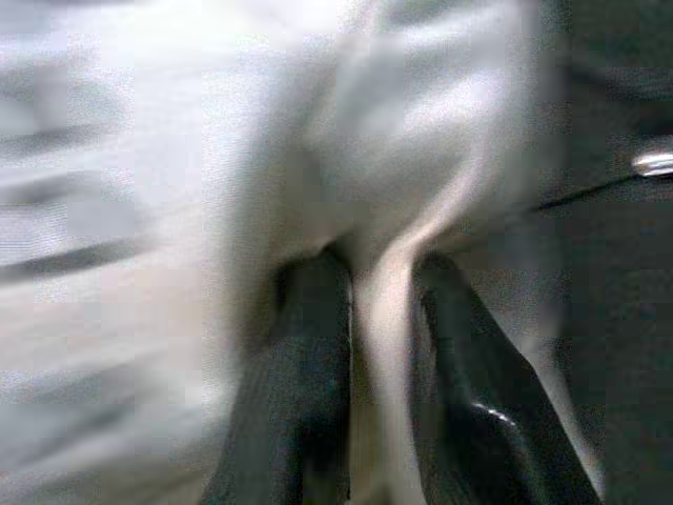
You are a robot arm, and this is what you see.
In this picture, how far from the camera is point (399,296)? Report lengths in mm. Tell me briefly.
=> The depth of point (399,296) is 81 mm.
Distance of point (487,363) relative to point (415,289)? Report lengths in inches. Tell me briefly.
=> Going straight from point (415,289) to point (487,363) covers 0.8 in.
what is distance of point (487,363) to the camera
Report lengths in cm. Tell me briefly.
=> Point (487,363) has a depth from the camera of 6.3 cm.
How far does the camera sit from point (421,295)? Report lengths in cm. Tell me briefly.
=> The z-distance from the camera to point (421,295) is 7.6 cm.
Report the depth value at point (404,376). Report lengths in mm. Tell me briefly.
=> Point (404,376) has a depth from the camera of 84 mm.
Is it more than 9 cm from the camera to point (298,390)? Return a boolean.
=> False
